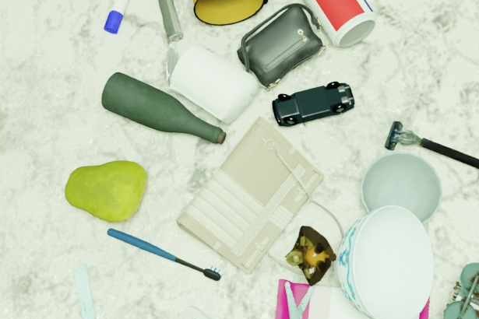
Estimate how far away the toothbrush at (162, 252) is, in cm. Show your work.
Edge pixels: (108, 230), (221, 278)
Real span parallel to the image plane ≈ 16.3 cm
Apparent span = sqrt((221 - 108)^2 + (278 - 230)^2) = 123 px
Focal length ≈ 710 px
Distance from the camera = focal length * real span / apparent span = 710 * 16.3 / 123 = 94.1 cm
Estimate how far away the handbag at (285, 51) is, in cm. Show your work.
Edge pixels: (246, 70), (315, 18)
Real span parallel to the image plane ≈ 12.0 cm
Apparent span = sqrt((315 - 246)^2 + (70 - 18)^2) = 86 px
Distance from the camera = focal length * real span / apparent span = 710 * 12.0 / 86 = 99.1 cm
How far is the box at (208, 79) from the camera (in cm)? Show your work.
Edge pixels: (177, 54), (251, 102)
Real span parallel to the image plane ≈ 12.0 cm
Apparent span = sqrt((251 - 177)^2 + (102 - 54)^2) = 88 px
Distance from the camera = focal length * real span / apparent span = 710 * 12.0 / 88 = 96.8 cm
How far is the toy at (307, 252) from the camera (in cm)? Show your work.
Edge pixels: (316, 230), (291, 265)
Real span parallel to the image plane ≈ 5.3 cm
Apparent span = sqrt((316 - 291)^2 + (265 - 230)^2) = 43 px
Distance from the camera = focal length * real span / apparent span = 710 * 5.3 / 43 = 87.5 cm
